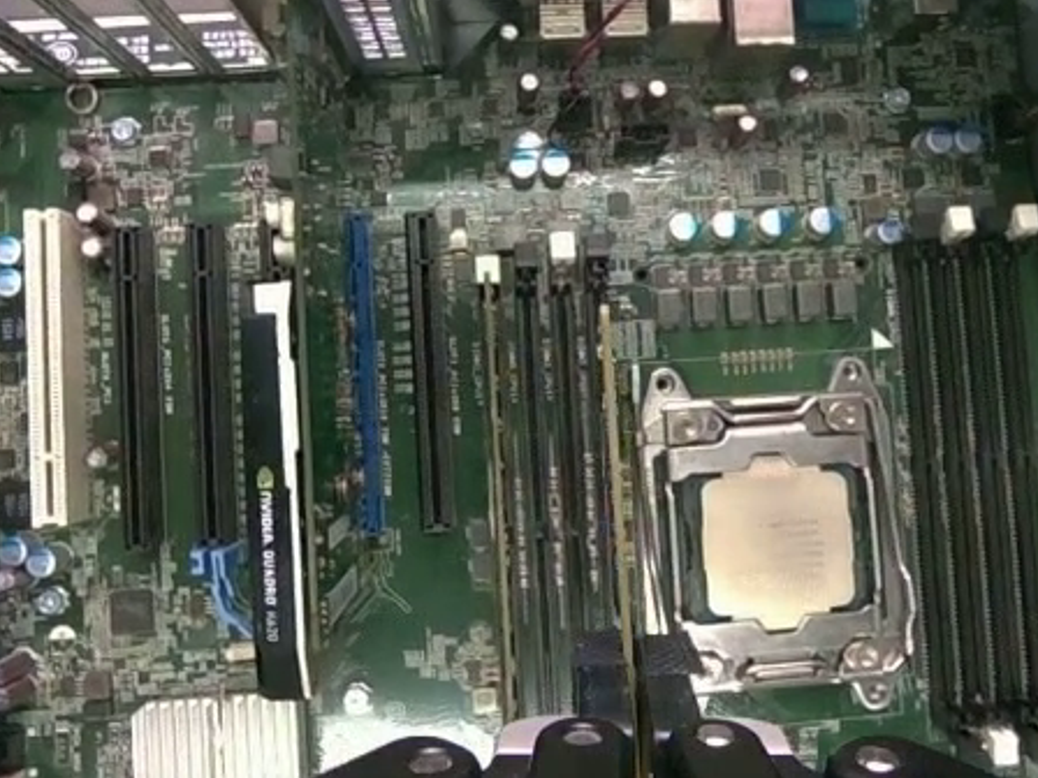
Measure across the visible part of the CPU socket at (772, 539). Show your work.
Real size: about 8.2 cm
Edges: (764, 397), (781, 684)
Size in the image = sqrt((781 - 764)^2 + (684 - 397)^2) = 288 px
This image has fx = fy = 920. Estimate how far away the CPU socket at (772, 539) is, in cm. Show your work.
Distance from the camera = focal length * real size / size in the image = 920 * 8.2 / 288 = 26.2 cm
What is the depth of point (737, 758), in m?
0.107
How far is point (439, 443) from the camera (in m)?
0.261
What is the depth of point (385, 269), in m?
0.266
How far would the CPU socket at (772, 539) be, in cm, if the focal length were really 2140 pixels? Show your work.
Distance from the camera = focal length * real size / size in the image = 2140 * 8.2 / 288 = 60.9 cm
